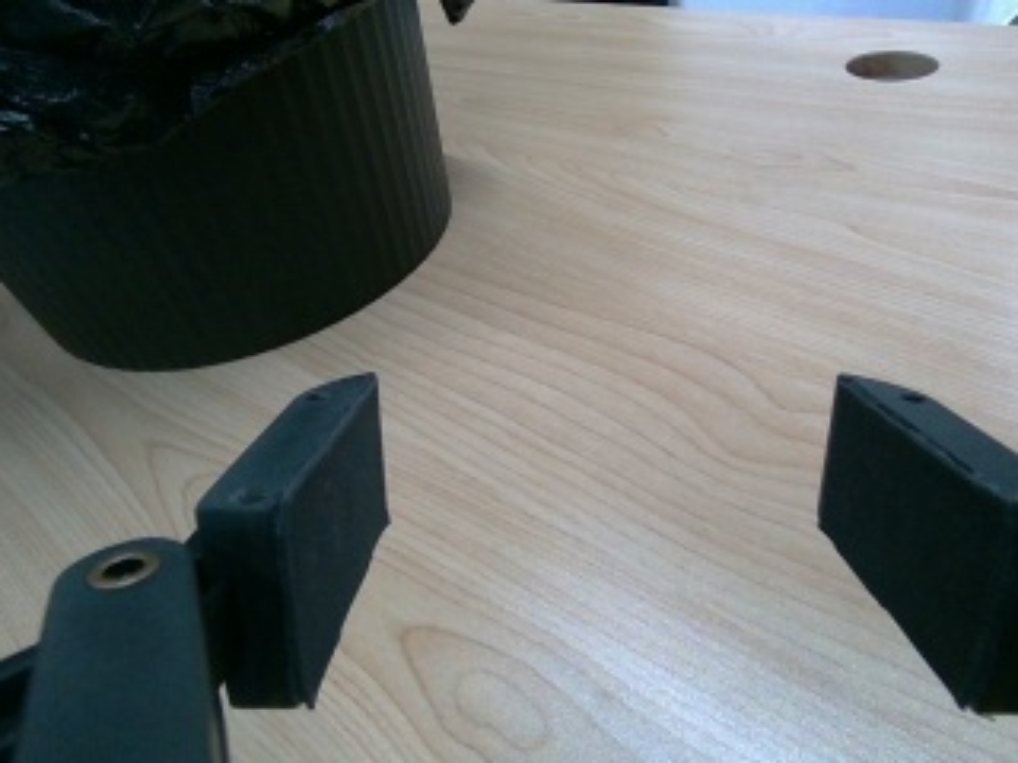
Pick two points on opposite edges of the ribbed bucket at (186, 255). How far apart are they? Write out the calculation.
Actual size ~ 17.4 cm
Opposite edges: (7, 285), (436, 135)
Size in pixels = sqrt((436 - 7)**2 + (285 - 135)**2) = 454 px
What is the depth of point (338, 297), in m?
0.273
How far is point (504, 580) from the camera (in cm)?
18.2
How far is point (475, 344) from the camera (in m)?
0.256
